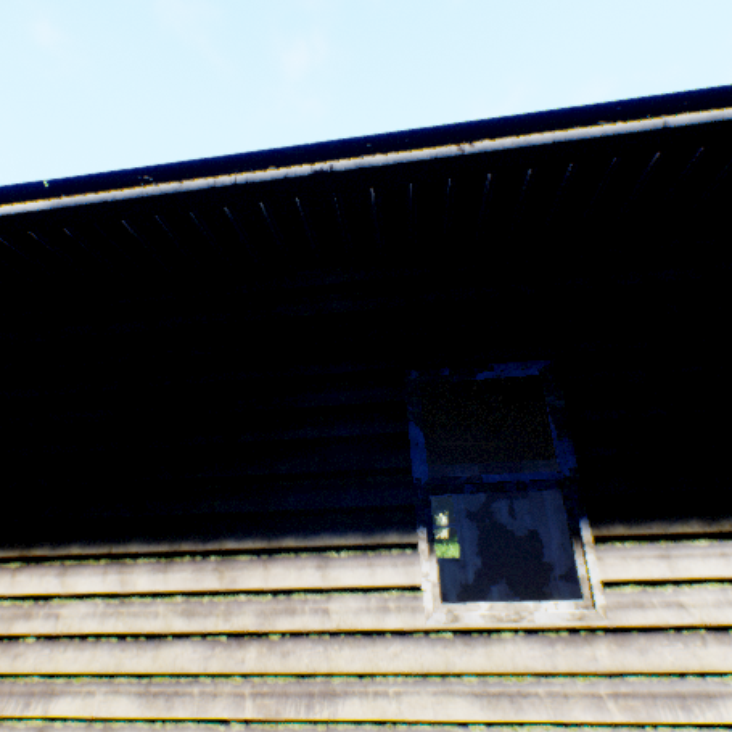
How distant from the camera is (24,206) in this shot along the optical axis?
9.69ft

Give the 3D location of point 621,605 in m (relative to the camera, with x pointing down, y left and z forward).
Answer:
(1.38, -1.46, 3.14)

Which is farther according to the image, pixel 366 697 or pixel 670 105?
pixel 366 697

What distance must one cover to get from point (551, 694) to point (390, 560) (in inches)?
43.6

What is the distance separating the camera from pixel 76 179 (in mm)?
2860

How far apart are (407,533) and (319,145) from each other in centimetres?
241

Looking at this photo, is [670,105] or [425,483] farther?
[425,483]

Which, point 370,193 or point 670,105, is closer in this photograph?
point 670,105

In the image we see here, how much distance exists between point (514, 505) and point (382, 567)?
1037 cm

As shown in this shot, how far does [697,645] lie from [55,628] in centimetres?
391

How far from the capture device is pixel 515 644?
3.12m

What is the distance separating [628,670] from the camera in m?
3.04

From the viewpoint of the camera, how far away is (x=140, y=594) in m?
3.38

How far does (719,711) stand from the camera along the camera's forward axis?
295cm

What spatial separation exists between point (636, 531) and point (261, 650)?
2394 mm

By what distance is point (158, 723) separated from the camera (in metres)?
3.14

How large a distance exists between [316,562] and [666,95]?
3274 millimetres

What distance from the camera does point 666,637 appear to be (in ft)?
10.1

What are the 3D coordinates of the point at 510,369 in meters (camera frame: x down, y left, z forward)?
(0.02, -0.98, 3.62)

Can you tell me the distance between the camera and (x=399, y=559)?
3.32m

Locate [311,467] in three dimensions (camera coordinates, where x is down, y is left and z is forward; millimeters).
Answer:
(692, 389, 3543)
